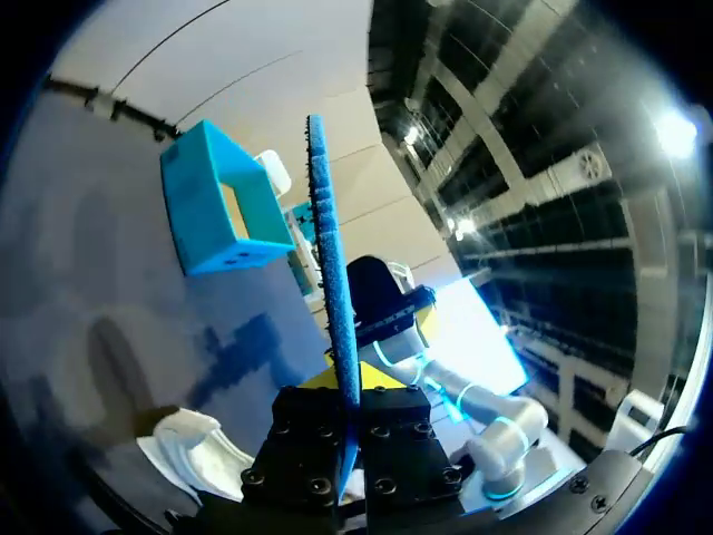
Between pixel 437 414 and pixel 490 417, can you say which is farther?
pixel 437 414

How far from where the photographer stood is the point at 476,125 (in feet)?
11.65

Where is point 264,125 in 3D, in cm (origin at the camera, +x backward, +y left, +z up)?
(-186.7, 88.1, 145.1)

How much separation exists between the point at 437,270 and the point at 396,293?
6.762 ft

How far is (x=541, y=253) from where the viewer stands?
11.916 ft

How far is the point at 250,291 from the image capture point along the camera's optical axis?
601 millimetres

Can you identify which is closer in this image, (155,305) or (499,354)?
(155,305)

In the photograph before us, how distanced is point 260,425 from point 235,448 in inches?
7.91

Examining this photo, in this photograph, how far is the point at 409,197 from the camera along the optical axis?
8.155ft

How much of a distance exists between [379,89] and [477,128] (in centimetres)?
263.4

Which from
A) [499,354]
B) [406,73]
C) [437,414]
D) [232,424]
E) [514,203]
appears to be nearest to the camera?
[232,424]

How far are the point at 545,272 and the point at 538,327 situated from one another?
1.55m

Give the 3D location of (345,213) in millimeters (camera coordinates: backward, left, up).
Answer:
(-2564, 92, 661)

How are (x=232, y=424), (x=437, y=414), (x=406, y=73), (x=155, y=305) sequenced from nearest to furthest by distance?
(x=155, y=305)
(x=232, y=424)
(x=437, y=414)
(x=406, y=73)

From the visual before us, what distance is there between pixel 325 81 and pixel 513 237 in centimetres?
476.4

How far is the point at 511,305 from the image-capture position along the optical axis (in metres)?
5.15

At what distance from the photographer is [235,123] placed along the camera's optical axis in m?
1.67

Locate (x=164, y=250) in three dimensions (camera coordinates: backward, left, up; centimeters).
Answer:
(-32.6, 34.6, 4.1)

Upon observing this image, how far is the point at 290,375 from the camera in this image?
0.60 m

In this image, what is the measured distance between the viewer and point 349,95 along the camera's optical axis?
1928mm

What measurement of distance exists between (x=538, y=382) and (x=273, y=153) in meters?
7.26

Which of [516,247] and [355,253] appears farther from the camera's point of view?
[516,247]

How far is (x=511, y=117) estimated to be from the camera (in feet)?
9.23
